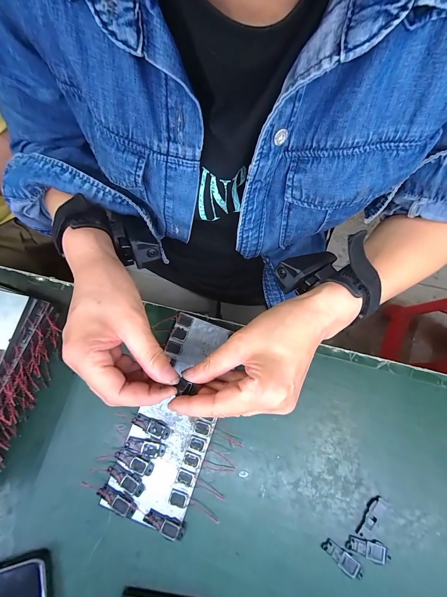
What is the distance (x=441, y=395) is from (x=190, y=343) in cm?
28.6

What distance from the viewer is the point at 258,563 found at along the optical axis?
0.246 meters

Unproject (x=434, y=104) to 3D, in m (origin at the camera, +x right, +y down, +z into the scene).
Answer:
(0.134, -0.124, 0.167)

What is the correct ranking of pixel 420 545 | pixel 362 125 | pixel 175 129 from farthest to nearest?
pixel 420 545 > pixel 175 129 > pixel 362 125

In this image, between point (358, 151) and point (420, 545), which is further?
point (420, 545)

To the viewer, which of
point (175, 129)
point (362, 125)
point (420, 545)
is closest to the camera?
point (362, 125)

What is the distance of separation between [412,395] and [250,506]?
211mm

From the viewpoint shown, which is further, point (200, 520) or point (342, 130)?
point (200, 520)

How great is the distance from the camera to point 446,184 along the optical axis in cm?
22.7

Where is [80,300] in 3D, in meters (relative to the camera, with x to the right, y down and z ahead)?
(-0.110, 0.001, 0.201)

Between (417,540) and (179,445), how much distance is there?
24.4cm

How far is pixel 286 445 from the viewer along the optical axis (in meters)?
0.274

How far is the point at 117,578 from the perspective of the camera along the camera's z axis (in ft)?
0.786

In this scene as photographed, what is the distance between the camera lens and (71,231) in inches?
9.23

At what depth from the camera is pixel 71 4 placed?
0.152 meters

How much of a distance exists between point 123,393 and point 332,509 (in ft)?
0.778

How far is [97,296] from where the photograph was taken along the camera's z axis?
0.200 m

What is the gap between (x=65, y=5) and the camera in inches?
6.00

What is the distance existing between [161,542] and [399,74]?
417 millimetres

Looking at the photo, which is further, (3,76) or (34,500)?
(34,500)

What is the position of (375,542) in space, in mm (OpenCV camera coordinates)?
(144, 232, 249)

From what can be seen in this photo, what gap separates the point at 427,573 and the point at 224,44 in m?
0.445

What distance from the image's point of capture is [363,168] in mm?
200
